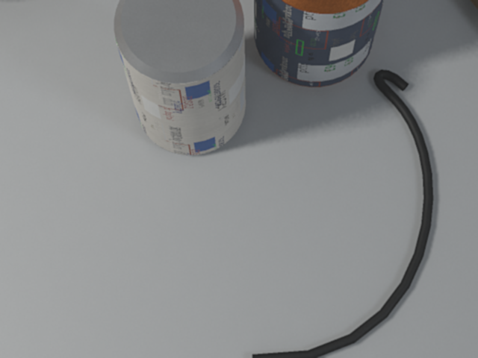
Camera-to-can at pixel (184, 69) range?
0.536 m
What is the true 3D distance from the point at (44, 318) to the point at (189, 24)?
0.197 m
So how far away from us is the point at (44, 318) in this picture?
0.623 m
which of the point at (219, 54) and the point at (243, 5) does the camera see from farther away
the point at (243, 5)
From this vantage point, how far off is the point at (341, 40)?
0.598 m
Please estimate how far the can at pixel (184, 69) lies from the point at (341, 40).
0.106 m
